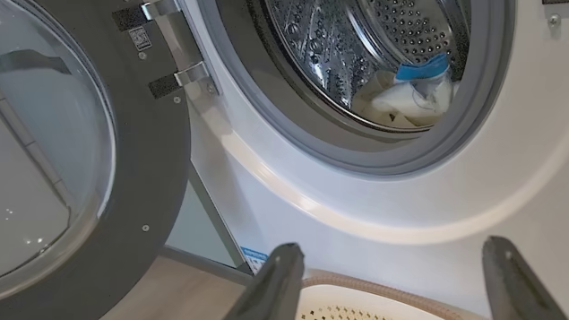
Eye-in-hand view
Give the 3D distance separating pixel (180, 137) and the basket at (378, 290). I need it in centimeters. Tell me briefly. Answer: A string stretched from pixel (180, 137) to the basket at (378, 290) would measure 30.0 cm.
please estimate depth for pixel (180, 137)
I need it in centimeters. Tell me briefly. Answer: Measured from the camera, pixel (180, 137) is 55.0 cm away.
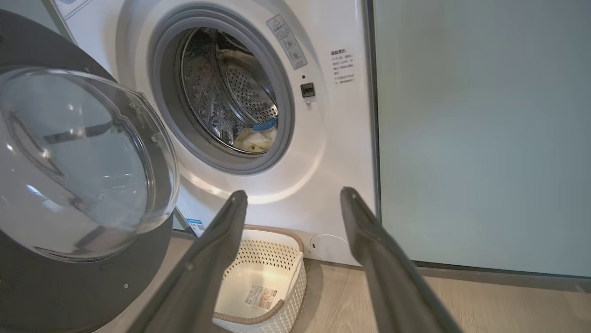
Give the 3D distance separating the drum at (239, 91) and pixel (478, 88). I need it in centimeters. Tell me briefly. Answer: A string stretched from the drum at (239, 91) to pixel (478, 88) would measure 66.5 cm.
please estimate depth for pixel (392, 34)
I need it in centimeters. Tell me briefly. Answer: Measured from the camera, pixel (392, 34) is 28.6 cm away.
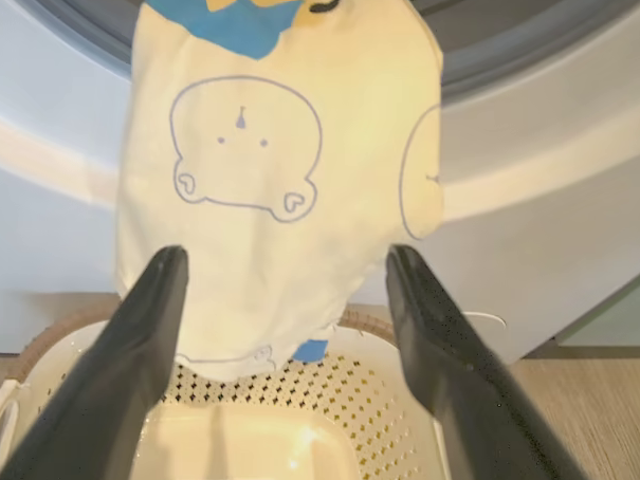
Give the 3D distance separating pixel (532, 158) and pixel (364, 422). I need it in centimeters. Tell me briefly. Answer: A string stretched from pixel (532, 158) to pixel (364, 422) would measure 26.7 cm.
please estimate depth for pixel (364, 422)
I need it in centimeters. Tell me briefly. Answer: Measured from the camera, pixel (364, 422) is 45.8 cm away.
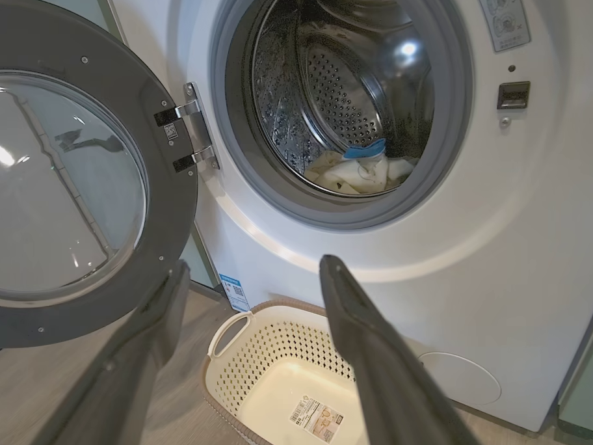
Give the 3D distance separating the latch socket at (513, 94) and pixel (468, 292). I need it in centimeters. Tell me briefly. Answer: A string stretched from the latch socket at (513, 94) to pixel (468, 292) would measure 21.7 cm.
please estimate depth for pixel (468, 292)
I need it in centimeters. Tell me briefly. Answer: Measured from the camera, pixel (468, 292) is 38.9 cm away.
